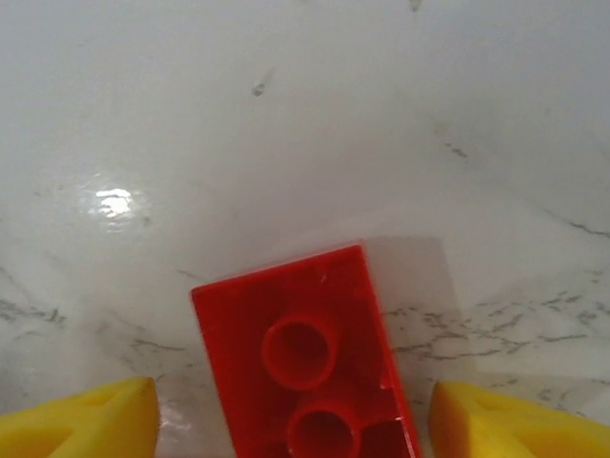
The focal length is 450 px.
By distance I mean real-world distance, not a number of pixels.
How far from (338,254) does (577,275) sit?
0.157ft

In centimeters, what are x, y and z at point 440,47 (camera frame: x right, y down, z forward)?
(2.8, -3.7, 9.2)

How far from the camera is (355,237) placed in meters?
0.097

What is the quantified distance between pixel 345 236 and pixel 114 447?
58mm

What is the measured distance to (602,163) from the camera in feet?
0.290

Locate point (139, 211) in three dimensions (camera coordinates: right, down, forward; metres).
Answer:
(-0.039, -0.004, 0.105)

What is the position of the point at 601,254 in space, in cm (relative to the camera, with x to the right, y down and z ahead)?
(5.9, 0.5, 9.0)

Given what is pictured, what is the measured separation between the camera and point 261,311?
0.092 meters

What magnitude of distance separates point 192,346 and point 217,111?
0.180ft

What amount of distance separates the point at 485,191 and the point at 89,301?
95 millimetres

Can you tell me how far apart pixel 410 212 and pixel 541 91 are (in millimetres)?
35

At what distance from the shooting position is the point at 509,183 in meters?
0.091

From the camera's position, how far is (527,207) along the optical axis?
91 millimetres

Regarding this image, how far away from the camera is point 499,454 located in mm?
65

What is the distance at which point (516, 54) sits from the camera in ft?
0.295

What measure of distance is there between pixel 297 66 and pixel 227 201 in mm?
33

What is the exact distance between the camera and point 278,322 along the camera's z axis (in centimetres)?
8.8

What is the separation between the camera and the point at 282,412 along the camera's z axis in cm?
9.0
